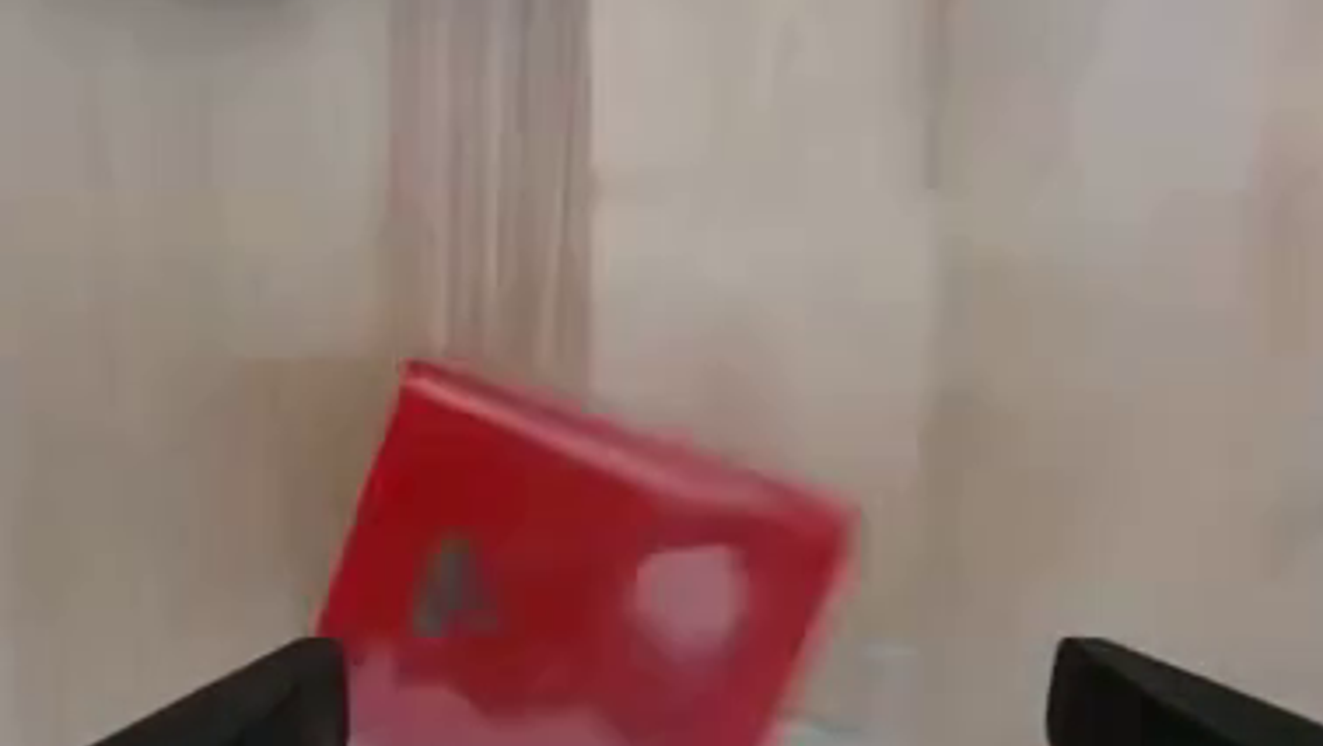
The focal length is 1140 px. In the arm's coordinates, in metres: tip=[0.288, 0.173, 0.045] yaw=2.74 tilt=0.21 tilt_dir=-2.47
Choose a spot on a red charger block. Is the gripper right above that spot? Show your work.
Red charger block: pixel (586, 576)
Spot straight below the gripper: (660, 616)
Offset right in the image ~ -0.009 m
Offset up in the image ~ 0.005 m
Image right, in the arm's axes = (cos(yaw), sin(yaw)) = (cos(2.74), sin(2.74)) = (-0.920, 0.391)
Image up, in the arm's axes = (-sin(yaw), cos(yaw)) = (-0.391, -0.920)
Move = offset right * image right + offset up * image up = -0.009 * (-0.920, 0.391) + 0.005 * (-0.391, -0.920) = (0.006, -0.008) m
Goal = tip + move = (0.288, 0.173) + (0.006, -0.008) = (0.294, 0.165) m
Distance to move = sqrt(0.006**2 + (-0.008)**2) = 0.010 m
Lined up (within 0.02 m)? 0.010 < 0.02, so yes
